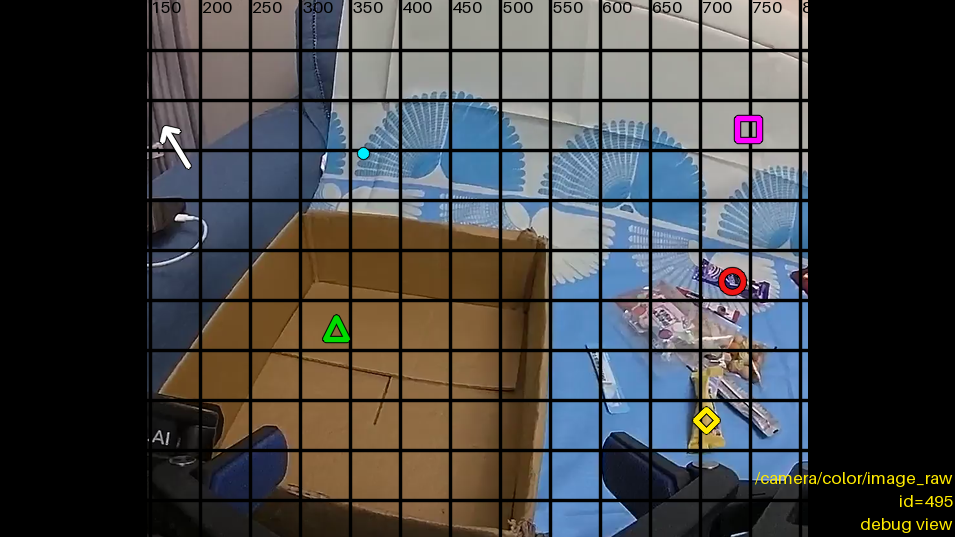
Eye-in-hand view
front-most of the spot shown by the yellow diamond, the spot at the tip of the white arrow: the spot shown by the yellow diamond
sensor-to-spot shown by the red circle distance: 66.6 centimeters
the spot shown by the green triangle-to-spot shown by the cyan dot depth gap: 24.1 centimeters
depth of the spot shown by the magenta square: 68.3 centimeters
